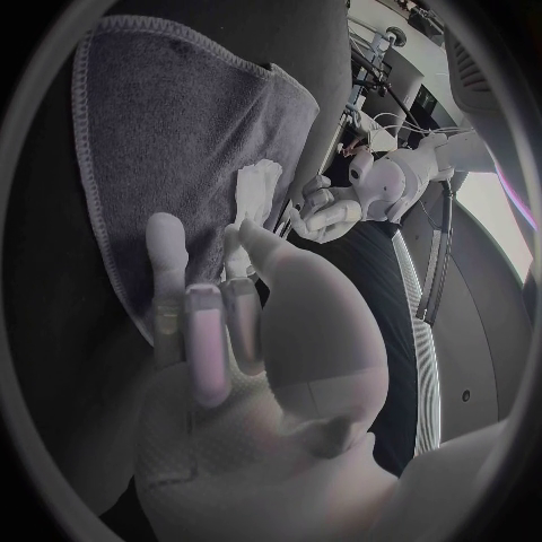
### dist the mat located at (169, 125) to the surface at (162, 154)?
I get 1.3 cm.

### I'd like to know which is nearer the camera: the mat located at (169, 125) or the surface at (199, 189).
The mat located at (169, 125) is the nearer one.

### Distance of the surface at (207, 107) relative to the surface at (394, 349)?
163.7 cm or so.

